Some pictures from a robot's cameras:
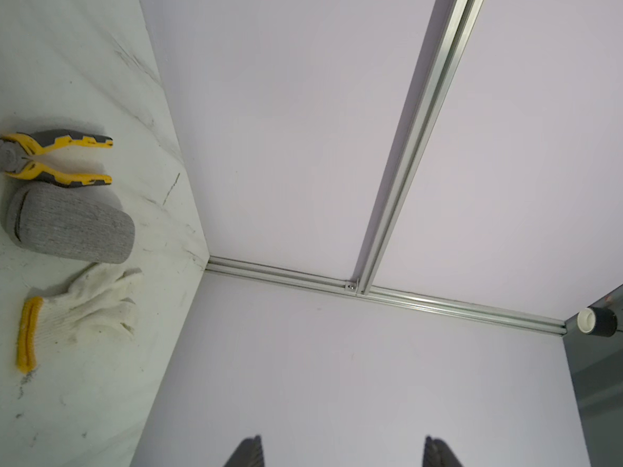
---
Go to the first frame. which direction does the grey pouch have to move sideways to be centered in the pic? right
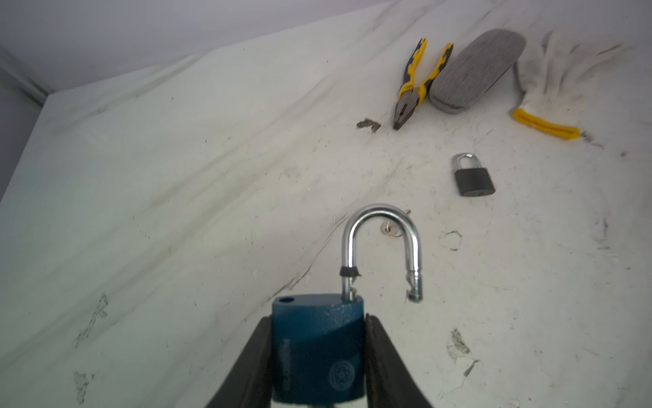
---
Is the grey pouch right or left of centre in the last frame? right
